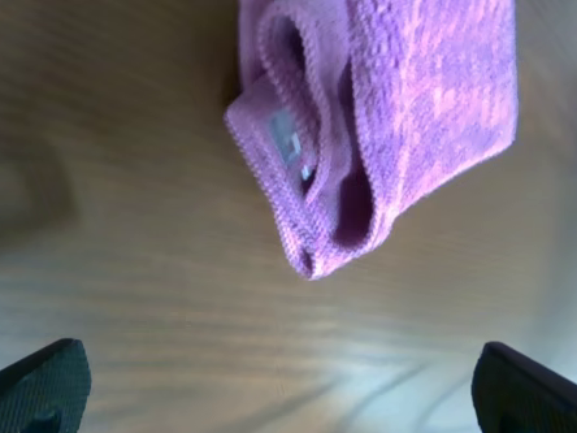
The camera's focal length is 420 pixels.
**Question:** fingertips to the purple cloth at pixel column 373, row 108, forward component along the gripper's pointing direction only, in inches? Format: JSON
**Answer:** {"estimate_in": 2.7}

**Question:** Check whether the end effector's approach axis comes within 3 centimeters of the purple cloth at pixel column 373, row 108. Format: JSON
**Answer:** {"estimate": false}

